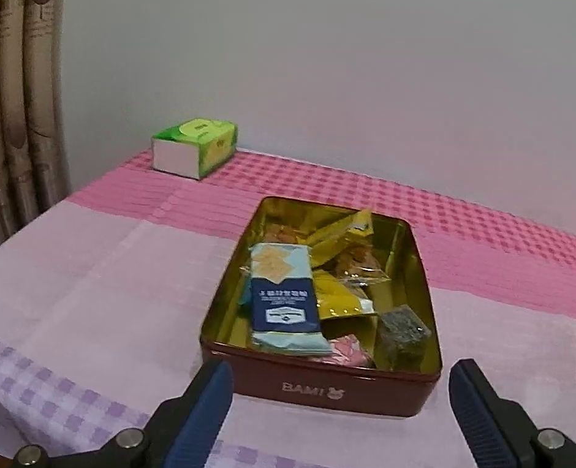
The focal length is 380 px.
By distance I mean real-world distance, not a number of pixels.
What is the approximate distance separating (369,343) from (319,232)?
14.7 centimetres

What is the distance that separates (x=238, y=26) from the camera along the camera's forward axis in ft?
2.012

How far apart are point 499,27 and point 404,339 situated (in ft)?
1.820

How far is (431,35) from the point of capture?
533 mm

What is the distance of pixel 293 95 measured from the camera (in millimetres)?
650

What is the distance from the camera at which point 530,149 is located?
0.566 meters

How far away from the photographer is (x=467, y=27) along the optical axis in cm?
50.8

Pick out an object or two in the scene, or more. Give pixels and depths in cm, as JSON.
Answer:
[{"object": "dark red tin", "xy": [322, 389], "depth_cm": 24.9}, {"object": "green tissue box", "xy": [197, 146], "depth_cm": 55.7}]

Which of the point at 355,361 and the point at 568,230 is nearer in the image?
the point at 355,361

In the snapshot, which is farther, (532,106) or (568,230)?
(568,230)

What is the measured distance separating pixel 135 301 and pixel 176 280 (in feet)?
0.165

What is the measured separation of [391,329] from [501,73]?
52.0 cm

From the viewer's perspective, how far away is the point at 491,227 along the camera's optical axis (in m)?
0.568

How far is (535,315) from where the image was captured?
1.226 feet

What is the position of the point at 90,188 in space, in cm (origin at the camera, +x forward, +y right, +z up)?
(52.6, -30.8, 7.4)

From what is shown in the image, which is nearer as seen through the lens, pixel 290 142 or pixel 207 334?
pixel 207 334

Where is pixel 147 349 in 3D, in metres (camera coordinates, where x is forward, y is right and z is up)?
(0.293, -0.121, -0.094)

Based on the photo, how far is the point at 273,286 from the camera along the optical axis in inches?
12.26
